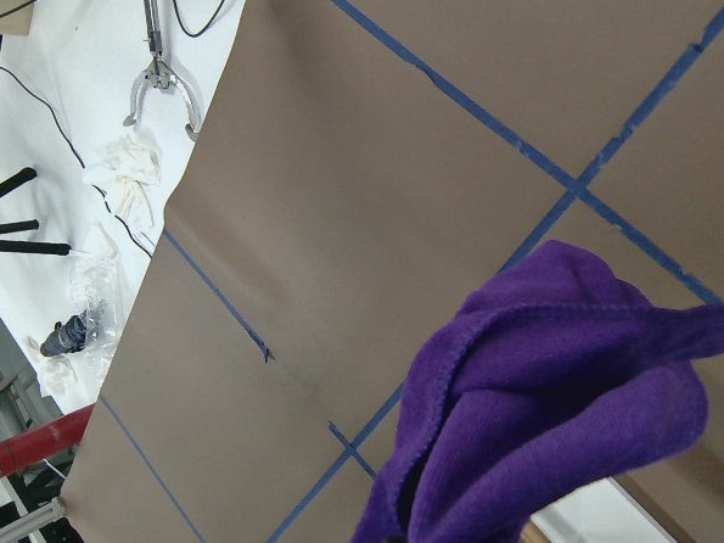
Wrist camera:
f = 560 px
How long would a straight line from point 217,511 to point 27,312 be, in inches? 31.0 inches
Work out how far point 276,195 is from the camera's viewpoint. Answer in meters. 0.654 meters
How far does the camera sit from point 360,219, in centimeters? 59.2 centimeters
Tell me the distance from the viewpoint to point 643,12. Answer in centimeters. 40.2 centimeters
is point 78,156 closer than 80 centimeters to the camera no
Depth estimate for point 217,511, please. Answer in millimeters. 880 millimeters
